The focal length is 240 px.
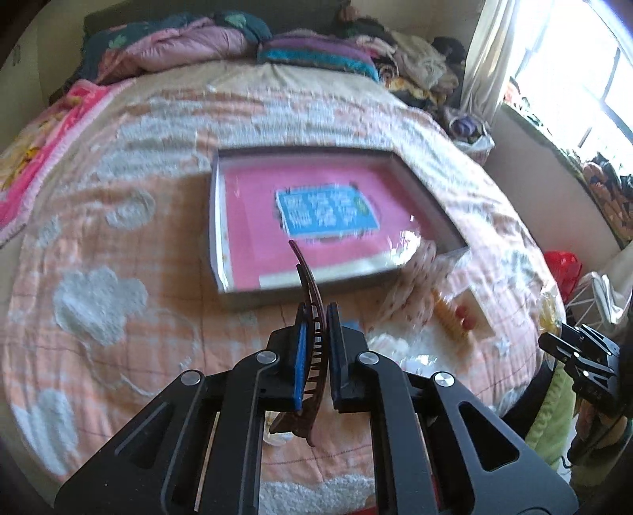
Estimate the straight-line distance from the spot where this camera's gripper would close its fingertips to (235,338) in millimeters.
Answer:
105

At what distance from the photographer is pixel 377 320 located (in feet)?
0.71

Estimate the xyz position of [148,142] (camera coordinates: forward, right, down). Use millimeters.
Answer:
(342, -313, -204)

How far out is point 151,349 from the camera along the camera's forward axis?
6.63 inches

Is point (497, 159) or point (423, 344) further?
point (497, 159)

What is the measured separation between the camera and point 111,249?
0.700 ft

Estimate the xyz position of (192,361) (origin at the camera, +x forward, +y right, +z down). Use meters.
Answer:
(0.174, -0.105, 0.093)

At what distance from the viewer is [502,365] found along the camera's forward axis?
8.94 inches

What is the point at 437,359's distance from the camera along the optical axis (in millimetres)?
224

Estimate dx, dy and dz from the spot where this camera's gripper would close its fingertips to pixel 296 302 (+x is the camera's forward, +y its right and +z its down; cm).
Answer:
(9.9, -1.9, 1.3)

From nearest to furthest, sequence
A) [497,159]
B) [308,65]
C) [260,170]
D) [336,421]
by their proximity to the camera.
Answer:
1. [336,421]
2. [260,170]
3. [308,65]
4. [497,159]

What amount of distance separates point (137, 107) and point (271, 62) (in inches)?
27.33

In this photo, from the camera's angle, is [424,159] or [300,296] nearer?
[300,296]

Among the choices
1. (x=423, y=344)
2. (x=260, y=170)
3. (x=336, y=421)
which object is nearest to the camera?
(x=336, y=421)

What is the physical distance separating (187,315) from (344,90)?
865mm

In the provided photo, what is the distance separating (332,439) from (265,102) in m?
0.64

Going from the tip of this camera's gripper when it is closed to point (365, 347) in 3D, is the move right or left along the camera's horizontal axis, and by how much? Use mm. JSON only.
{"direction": "right", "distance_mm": 19}

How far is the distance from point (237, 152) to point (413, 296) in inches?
11.70

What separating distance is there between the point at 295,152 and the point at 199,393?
34.8 centimetres

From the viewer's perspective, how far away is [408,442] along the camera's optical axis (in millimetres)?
42

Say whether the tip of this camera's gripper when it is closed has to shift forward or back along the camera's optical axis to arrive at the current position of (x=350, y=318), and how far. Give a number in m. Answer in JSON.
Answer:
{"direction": "forward", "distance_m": 0.102}

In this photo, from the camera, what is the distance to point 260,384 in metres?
0.07

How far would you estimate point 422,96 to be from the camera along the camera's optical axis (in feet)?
4.57

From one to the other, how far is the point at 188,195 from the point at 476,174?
2.148 ft

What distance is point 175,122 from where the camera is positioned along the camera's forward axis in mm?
398

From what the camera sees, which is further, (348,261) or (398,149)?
(398,149)

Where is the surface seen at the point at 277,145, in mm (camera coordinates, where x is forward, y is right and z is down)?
(334, -57, -157)
